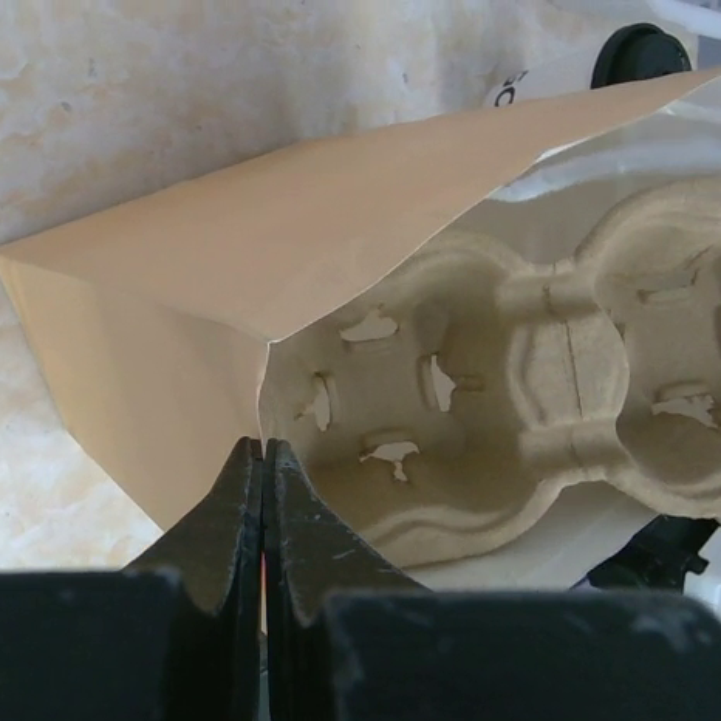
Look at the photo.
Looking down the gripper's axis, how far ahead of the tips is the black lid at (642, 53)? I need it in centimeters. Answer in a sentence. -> In the pointing direction, the distance still to close between the jaws and the black lid at (642, 53) is 33 cm.
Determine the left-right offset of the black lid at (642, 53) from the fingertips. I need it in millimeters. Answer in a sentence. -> Laterally, the black lid at (642, 53) lies away from the gripper tips by 233 mm right.
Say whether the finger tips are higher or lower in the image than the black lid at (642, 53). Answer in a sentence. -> The finger tips are lower in the image.
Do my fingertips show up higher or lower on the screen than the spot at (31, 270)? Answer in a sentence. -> The fingertips are lower in the image.
